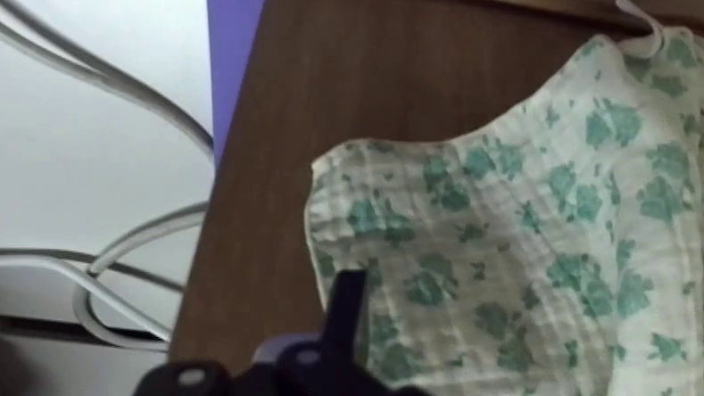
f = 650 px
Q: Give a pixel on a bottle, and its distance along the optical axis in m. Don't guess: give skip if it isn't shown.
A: skip
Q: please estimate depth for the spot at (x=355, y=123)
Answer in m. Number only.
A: 0.275
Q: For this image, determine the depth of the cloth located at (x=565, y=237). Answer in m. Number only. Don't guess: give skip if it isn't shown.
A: 0.245
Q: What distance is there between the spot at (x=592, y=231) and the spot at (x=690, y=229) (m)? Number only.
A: 0.036
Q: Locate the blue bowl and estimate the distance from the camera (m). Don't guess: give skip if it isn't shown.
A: skip
